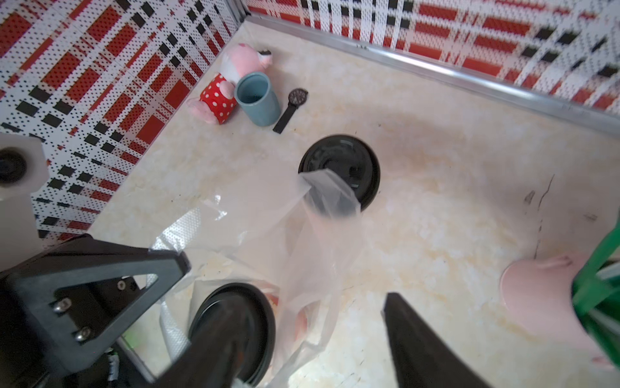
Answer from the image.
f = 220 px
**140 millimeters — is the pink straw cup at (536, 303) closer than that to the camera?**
nope

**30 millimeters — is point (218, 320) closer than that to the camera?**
nope

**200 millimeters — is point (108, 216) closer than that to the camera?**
nope

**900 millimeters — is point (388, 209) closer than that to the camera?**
yep

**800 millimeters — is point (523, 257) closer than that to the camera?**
yep

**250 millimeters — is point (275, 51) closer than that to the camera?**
nope

